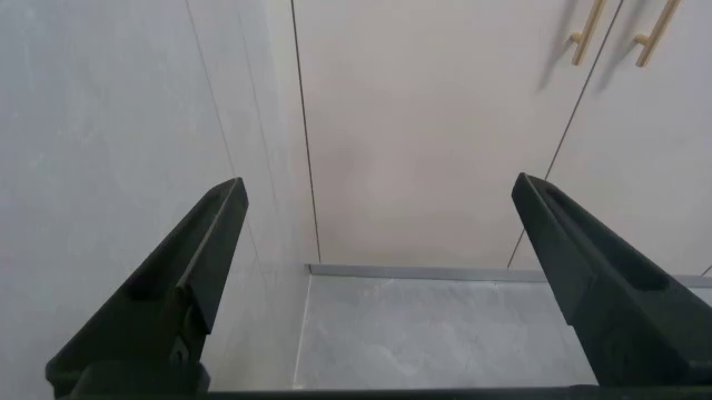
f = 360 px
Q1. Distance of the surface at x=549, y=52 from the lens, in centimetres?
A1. 48.3 centimetres

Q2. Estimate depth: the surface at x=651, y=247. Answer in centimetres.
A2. 73.1 centimetres

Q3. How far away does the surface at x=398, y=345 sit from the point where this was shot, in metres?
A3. 0.747 metres

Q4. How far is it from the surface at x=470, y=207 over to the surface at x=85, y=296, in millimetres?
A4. 610 millimetres

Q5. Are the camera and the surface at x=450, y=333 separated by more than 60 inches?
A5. no

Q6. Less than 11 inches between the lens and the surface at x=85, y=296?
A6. yes

